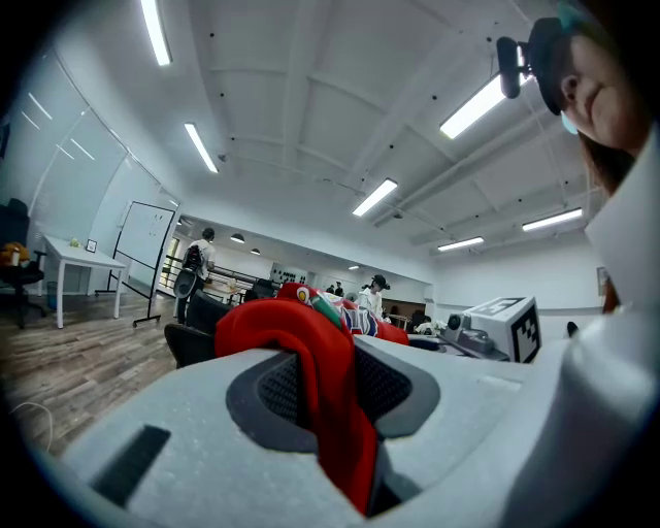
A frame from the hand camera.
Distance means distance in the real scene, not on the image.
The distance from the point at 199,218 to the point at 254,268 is 3.5 metres.
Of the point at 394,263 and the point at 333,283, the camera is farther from the point at 333,283.
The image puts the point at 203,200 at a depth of 3.5 metres.
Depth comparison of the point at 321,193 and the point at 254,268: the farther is the point at 254,268.
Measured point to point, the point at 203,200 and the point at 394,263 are 6.1 metres apart.
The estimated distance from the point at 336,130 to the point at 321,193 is 2.0 metres.
